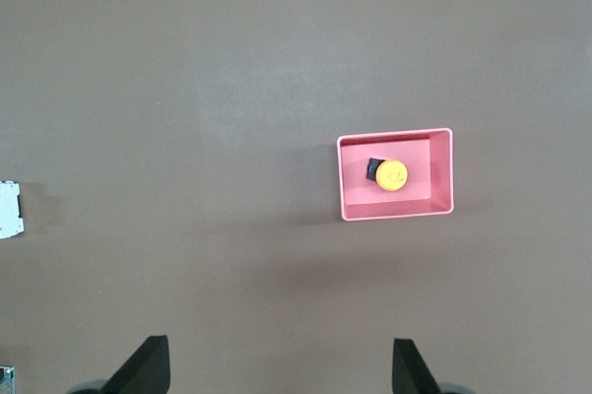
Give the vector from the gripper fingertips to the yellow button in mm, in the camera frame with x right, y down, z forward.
(111, -101, 306)
